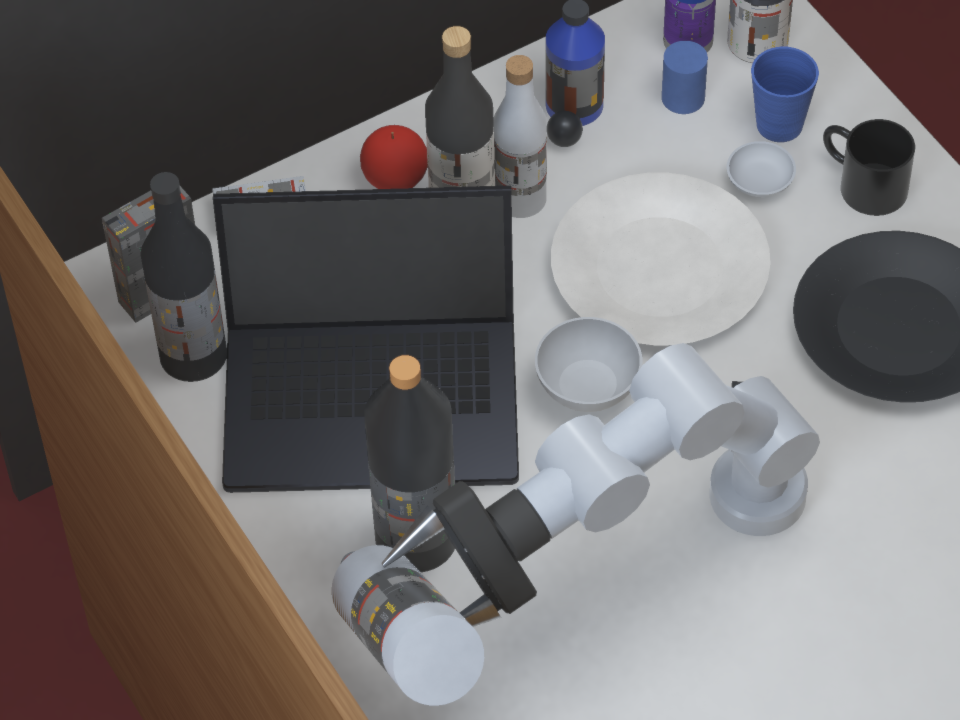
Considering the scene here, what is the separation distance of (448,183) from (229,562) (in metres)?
0.600

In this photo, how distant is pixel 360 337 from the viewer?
10.615ft

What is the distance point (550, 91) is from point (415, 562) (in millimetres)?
651

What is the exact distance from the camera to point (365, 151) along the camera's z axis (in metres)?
3.334

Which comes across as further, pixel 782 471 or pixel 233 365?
pixel 233 365

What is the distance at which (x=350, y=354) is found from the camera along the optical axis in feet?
10.570

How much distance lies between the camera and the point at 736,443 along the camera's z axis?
2.932 meters

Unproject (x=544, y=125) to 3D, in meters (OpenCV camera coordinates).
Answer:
(0.072, -0.263, 3.246)

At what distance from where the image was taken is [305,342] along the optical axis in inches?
127.27

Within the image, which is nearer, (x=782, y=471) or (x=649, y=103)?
(x=782, y=471)

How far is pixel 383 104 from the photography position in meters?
3.873

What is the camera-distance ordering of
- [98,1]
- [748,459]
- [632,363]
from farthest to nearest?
[98,1], [632,363], [748,459]

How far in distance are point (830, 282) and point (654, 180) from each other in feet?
0.797

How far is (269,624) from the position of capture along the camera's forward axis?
282.1 centimetres

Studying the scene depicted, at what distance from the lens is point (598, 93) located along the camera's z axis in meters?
3.399

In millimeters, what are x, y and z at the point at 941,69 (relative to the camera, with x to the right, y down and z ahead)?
(720, -453, 4515)

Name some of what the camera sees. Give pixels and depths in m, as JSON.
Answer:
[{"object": "bowl", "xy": [587, 363], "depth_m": 3.219}, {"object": "bottle", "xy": [407, 626], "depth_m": 2.675}]

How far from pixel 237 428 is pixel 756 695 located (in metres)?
0.642
